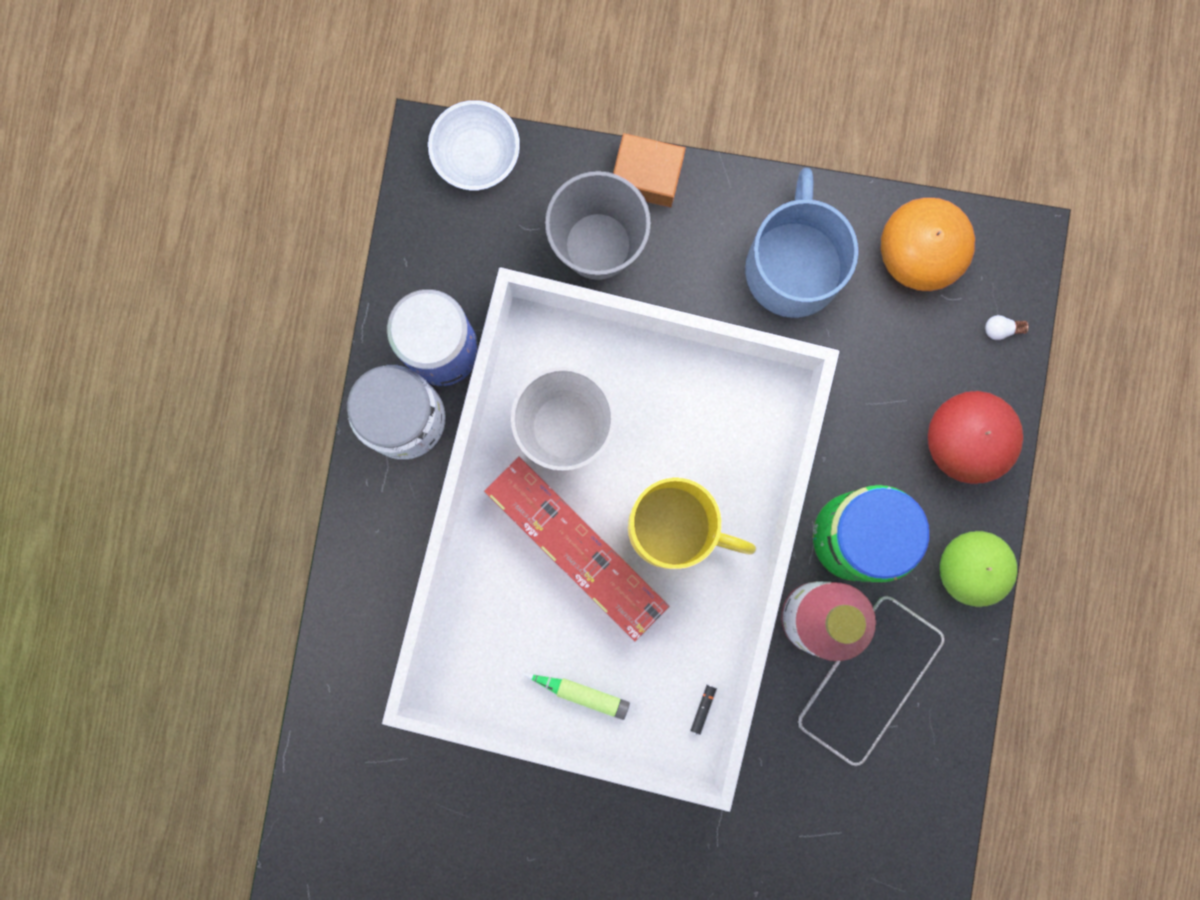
Q: Please determine how far apart the marker at (583, 695) and the bottle at (828, 620) are.
A: 0.8 feet
Q: Estimate, in the real 3D scene, the distance from the can at (433, 337) to the battery at (703, 709).
A: 1.3 feet
Q: Between the surface at (987, 858) and the surface at (591, 650), how far is it?
A: 3.2 feet
Q: Which is the closer of the two, the bottle at (828, 620) or the surface at (606, 239)?
A: The bottle at (828, 620)
